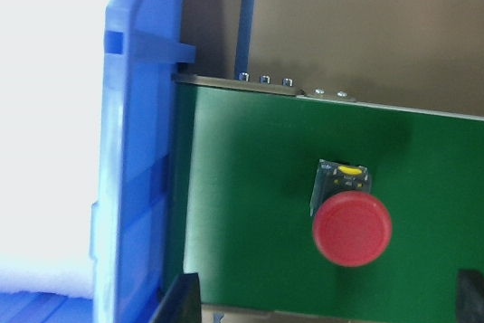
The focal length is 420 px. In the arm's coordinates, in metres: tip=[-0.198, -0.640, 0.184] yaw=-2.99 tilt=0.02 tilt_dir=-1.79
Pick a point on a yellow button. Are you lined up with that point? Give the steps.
Yellow button: at (348, 170)
Spot straight below the gripper: (314, 222)
Gap right in the image ≈ 0.024 m
Gap up in the image ≈ 0.022 m
Image right, in the arm's axes = (cos(yaw), sin(yaw)) = (cos(-2.99), sin(-2.99)) = (-0.989, -0.151)
Image up, in the arm's axes = (-sin(yaw), cos(yaw)) = (0.151, -0.989)
Move = gap right × image right + gap up × image up = 0.024 × (-0.989, -0.151) + 0.022 × (0.151, -0.989) = (-0.020, -0.025) m
Goal = tip + move = (-0.198, -0.640) + (-0.020, -0.025) = (-0.218, -0.665) m
Length of the move = √((-0.020)² + (-0.025)²) = 0.032 m
Lined up (within 0.02 m)? 0.032 ≥ 0.02, so no
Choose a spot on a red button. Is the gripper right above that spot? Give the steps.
Red button: at (353, 223)
Spot straight below the gripper: (314, 222)
Gap right in the image ≈ 0.021 m
Gap up in the image ≈ -0.001 m
Image right, in the arm's axes = (cos(yaw), sin(yaw)) = (cos(-2.99), sin(-2.99)) = (-0.989, -0.151)
Image up, in the arm's axes = (-sin(yaw), cos(yaw)) = (0.151, -0.989)
Move = gap right × image right + gap up × image up = 0.021 × (-0.989, -0.151) + (-0.001) × (0.151, -0.989) = (-0.021, -0.002) m
Goal = tip + move = (-0.198, -0.640) + (-0.021, -0.002) = (-0.219, -0.642) m
Length of the move = √((-0.021)² + (-0.002)²) = 0.021 m
Lined up (within 0.02 m)? 0.021 ≥ 0.02, so no
